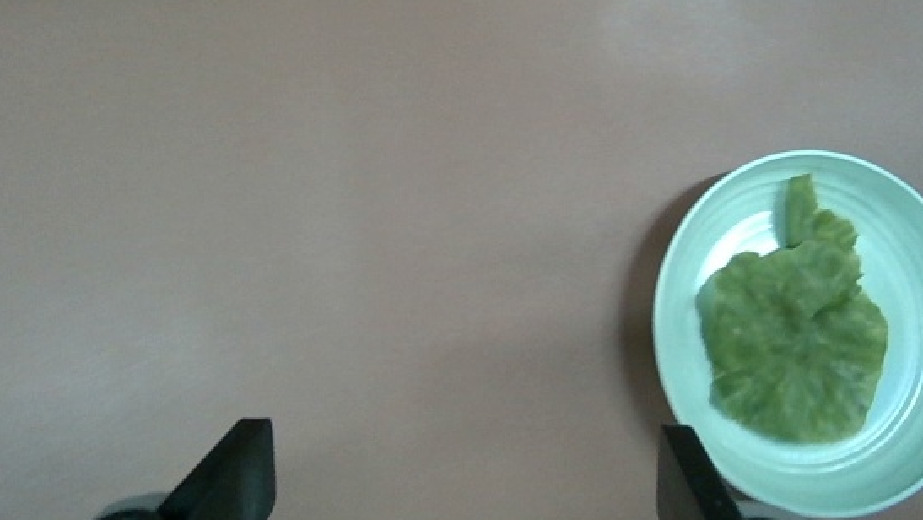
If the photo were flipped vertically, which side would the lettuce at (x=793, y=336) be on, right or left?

Right.

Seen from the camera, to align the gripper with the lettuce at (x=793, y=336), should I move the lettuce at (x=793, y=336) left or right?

Left.

